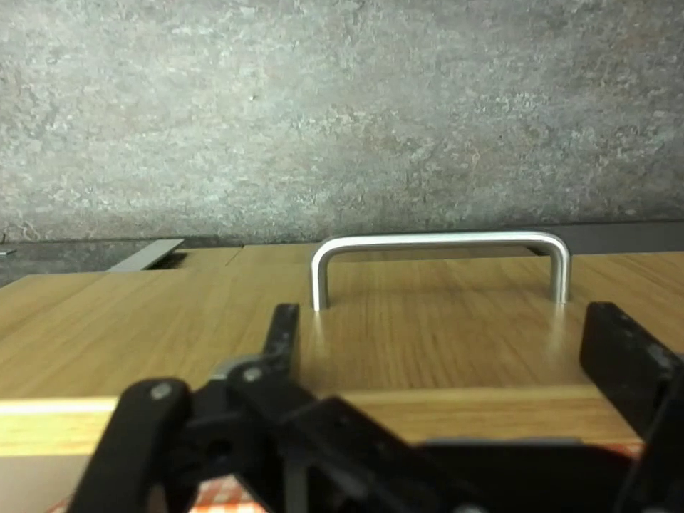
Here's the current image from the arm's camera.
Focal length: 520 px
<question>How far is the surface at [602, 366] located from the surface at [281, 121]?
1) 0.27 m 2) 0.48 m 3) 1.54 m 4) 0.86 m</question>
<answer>4</answer>
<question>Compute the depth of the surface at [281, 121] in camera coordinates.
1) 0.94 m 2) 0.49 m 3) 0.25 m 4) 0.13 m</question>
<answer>1</answer>
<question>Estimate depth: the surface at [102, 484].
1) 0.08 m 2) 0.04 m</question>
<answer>1</answer>
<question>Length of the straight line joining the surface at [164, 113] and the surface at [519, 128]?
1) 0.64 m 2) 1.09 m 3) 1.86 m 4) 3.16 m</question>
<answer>1</answer>
